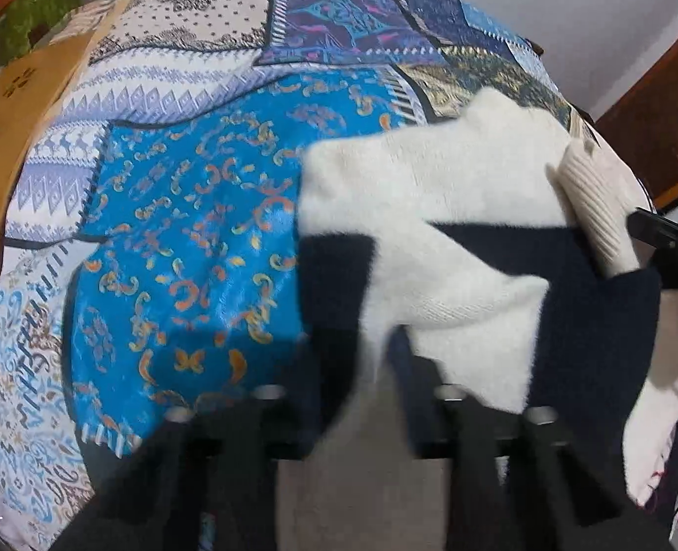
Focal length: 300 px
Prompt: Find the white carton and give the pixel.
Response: not found

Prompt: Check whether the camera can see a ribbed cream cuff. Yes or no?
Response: yes

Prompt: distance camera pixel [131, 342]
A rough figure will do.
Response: 12 centimetres

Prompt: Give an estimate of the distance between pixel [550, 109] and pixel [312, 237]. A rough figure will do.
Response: 26 centimetres

